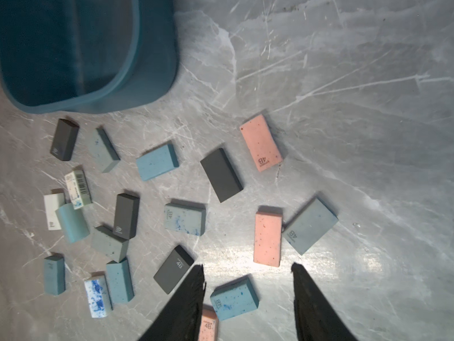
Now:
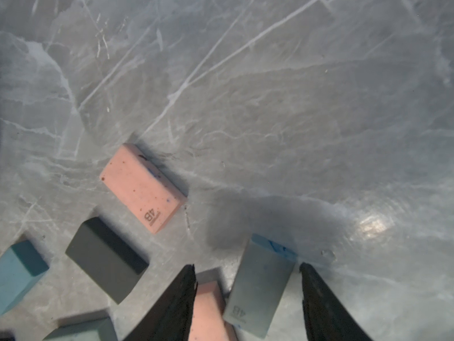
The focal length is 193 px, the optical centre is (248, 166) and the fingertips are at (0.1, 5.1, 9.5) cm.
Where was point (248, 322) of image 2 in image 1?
[296, 242]
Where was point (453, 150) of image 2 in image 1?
out of view
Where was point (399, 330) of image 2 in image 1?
[381, 286]
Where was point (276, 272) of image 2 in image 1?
[325, 222]
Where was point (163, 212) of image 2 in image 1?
[271, 162]
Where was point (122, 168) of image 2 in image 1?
[256, 127]
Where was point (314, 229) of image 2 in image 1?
[354, 209]
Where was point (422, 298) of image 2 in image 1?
[403, 274]
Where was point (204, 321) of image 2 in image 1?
[270, 232]
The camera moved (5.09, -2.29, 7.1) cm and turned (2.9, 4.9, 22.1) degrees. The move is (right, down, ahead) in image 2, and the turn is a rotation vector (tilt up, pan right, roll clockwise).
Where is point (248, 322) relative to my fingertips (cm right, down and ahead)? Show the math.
Match in image 1: (296, 242)
Lens distortion: small
With the camera's turn undone = (296, 242) rotated by (-2.9, -4.9, -22.1) degrees = (306, 231)
Parallax in y = 231 - 322 = -91 px
Pixels from centre = 231 - 166 = 65 px
Depth = (focal length * move down - pixels from centre * move ahead) / parallax = (193 * (-2.29) - 65 * 7.1) / (-91) = (-441.97 - 461.5) / (-91) = -903.47 / (-91) = 9.9 cm
Right of the camera: about 0.0 cm
Down from the camera: about 7.5 cm
From the fingertips = (right, down, depth) - fingertips = (0.0, 7.5, 9.9) - (0.1, 5.1, 9.5) = (-0.1, 2.4, 0.4) cm
Between the fingers? no
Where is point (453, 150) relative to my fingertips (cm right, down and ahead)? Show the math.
Match in image 1: out of view, so can't triangulate
Depth by eye: about 9.0 cm
Right of the camera = (x - centre x) * depth / focal length = (453 - 248) * 9.0 / 193 = 9.6 cm
Down from the camera = (y - centre y) * depth / focal length = (150 - 166) * 9.0 / 193 = -0.7 cm
From the fingertips = (right, down, depth) - fingertips = (9.6, -0.7, 9.0) - (0.1, 5.1, 9.5) = (9.5, -5.8, -0.5) cm
Between the fingers? no
